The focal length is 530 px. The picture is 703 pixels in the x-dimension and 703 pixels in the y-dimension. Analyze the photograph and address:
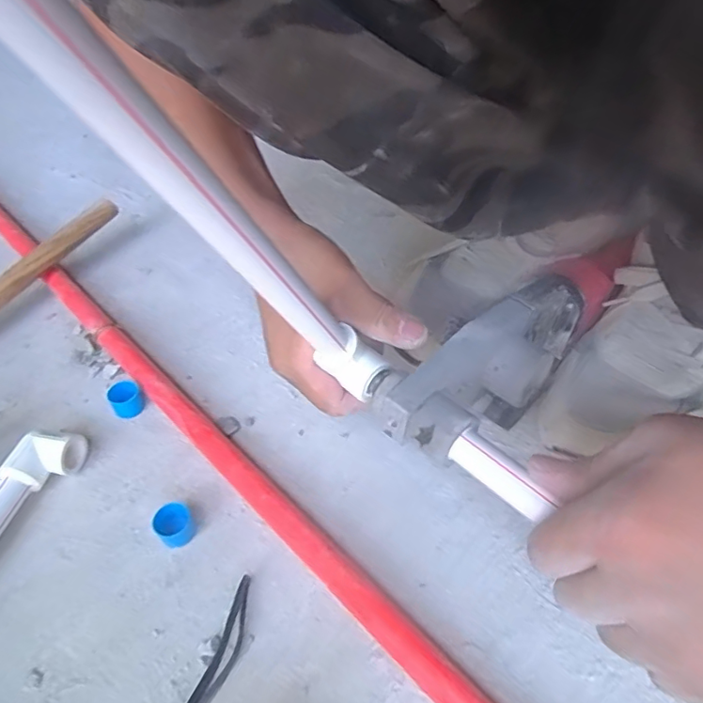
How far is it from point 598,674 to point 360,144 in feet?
1.01

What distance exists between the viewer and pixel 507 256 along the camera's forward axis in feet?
1.39

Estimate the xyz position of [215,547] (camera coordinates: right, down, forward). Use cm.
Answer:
(-8.9, 12.8, 34.4)

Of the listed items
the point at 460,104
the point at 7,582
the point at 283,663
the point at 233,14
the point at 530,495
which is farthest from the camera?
the point at 7,582

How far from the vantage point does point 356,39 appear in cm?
18.7

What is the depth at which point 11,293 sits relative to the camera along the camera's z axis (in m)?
0.49

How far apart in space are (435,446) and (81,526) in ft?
0.81

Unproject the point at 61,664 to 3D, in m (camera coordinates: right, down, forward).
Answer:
(-0.164, 0.177, 0.298)

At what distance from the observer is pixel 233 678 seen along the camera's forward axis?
0.957ft

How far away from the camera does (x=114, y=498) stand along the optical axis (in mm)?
369

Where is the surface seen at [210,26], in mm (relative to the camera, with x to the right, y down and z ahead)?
(-48, -112, 182)

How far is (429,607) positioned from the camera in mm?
314

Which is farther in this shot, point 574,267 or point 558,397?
point 574,267

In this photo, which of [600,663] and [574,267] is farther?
[574,267]

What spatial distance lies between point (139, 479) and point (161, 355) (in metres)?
0.12

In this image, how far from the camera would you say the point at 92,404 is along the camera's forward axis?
1.403 ft

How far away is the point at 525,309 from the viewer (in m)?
0.35

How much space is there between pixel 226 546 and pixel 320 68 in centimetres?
28.4

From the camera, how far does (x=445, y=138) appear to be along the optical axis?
25.8 centimetres

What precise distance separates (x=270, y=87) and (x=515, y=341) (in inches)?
8.21

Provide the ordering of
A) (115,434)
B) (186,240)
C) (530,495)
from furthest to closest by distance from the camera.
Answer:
(186,240), (115,434), (530,495)

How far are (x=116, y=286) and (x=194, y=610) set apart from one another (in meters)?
0.33

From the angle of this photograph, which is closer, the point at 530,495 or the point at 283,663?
the point at 530,495
